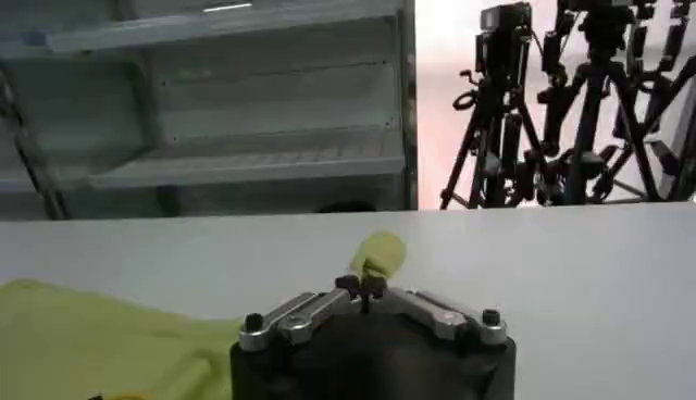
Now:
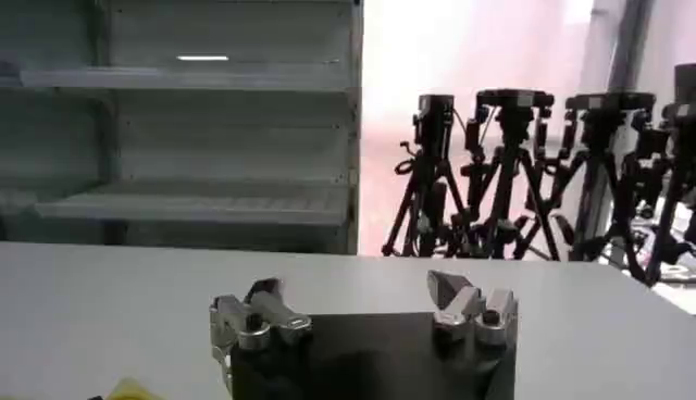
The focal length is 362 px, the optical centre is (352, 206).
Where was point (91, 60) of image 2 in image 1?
[115, 16]
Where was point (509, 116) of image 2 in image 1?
[597, 23]
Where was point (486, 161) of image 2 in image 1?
[568, 83]
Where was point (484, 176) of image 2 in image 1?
[566, 101]
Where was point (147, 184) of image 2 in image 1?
[191, 146]
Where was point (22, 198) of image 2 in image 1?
[76, 171]
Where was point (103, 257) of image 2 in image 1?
[153, 231]
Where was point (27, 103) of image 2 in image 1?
[62, 72]
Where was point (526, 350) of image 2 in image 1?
out of view
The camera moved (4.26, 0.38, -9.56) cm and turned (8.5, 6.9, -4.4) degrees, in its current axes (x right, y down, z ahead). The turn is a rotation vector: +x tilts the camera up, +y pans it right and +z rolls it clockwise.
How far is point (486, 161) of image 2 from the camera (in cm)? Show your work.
Same point in image 1: (568, 83)
Lens distortion: small
With the camera's turn undone = (568, 83) rotated by (-8.5, -6.9, 4.4) degrees = (512, 159)
Disparity in x = 512 - 486 = 26 px
Pixels from centre = 512 - 352 = 160 px
Depth = (focal length * move right - pixels from centre * move ahead) / disparity = (362 * 4.26 - 160 * (-9.56)) / 26 = (1542.12 - (-1529.6)) / 26 = 3071.72 / 26 = 118.1 cm
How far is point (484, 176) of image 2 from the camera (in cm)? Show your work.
Same point in image 1: (566, 101)
Lens distortion: small
With the camera's turn undone = (566, 101) rotated by (-8.5, -6.9, 4.4) degrees = (511, 175)
Disparity in x = 511 - 484 = 27 px
Pixels from centre = 511 - 352 = 159 px
Depth = (focal length * move right - pixels from centre * move ahead) / disparity = (362 * 4.26 - 159 * (-9.56)) / 27 = (1542.12 - (-1520.04)) / 27 = 3062.16 / 27 = 113.4 cm
